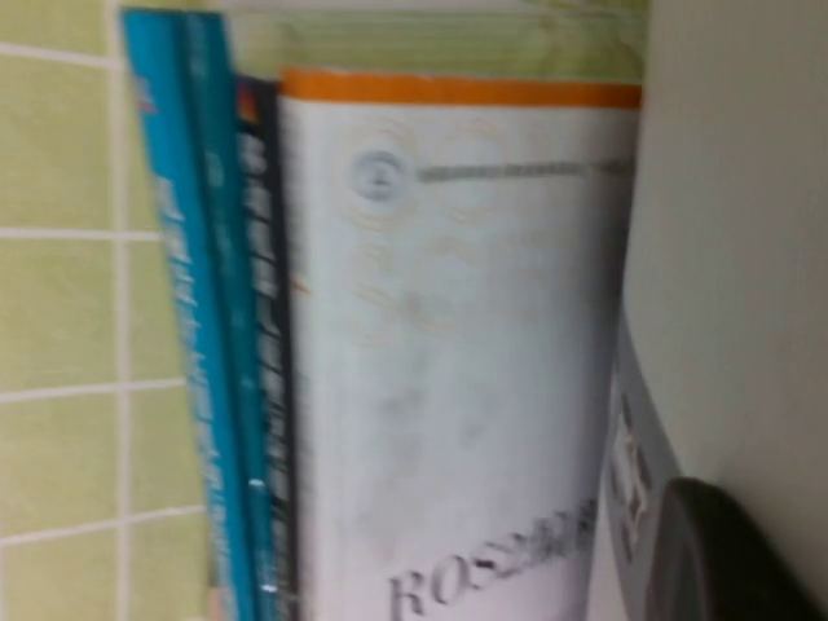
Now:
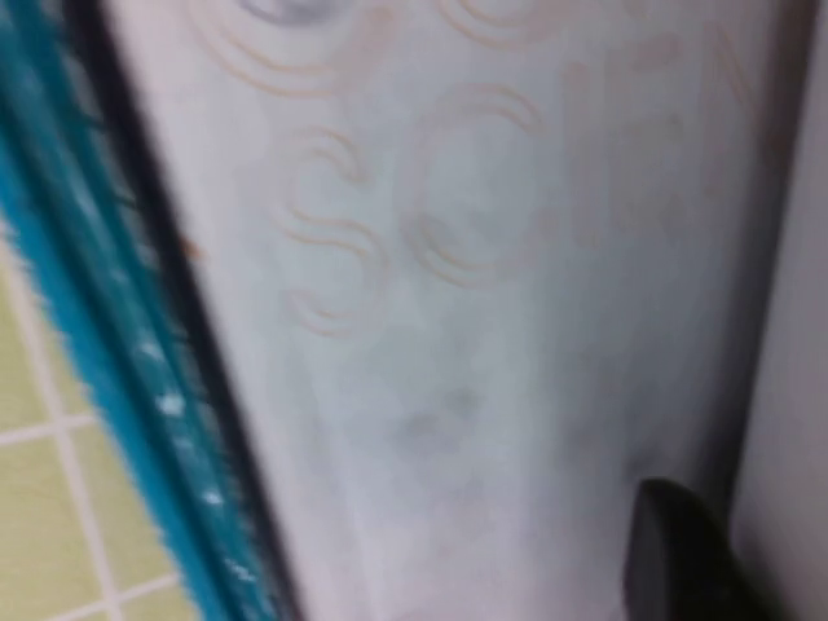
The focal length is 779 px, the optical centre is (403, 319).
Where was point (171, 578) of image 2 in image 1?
[165, 512]
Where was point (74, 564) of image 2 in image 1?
[104, 489]
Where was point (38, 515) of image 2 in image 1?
[90, 448]
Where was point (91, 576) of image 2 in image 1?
[113, 500]
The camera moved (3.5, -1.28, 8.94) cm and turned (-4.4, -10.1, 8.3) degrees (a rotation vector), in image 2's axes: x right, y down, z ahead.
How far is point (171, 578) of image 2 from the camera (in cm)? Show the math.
In image 1: (165, 512)
Lens distortion: small
Without the rotation = (165, 512) rotated by (4.4, 10.1, -8.3) degrees = (335, 465)
Shift in x = 335 - 171 = 164 px
Pixels from centre = 335 - 403 = -68 px
Depth = (focal length * move right - pixels from centre * move ahead) / shift = (779 * 3.5 - (-68) * 8.94) / 164 = (2726.5 - (-607.92)) / 164 = 3334.42 / 164 = 20.3 cm
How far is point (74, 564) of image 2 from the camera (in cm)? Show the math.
In image 1: (104, 489)
Lens distortion: small
Without the rotation = (104, 489) rotated by (4.4, 10.1, -8.3) degrees = (277, 450)
Shift in x = 277 - 74 = 203 px
Pixels from centre = 277 - 403 = -126 px
Depth = (focal length * move right - pixels from centre * move ahead) / shift = (779 * 3.5 - (-126) * 8.94) / 203 = (2726.5 - (-1126.44)) / 203 = 3852.94 / 203 = 19.0 cm
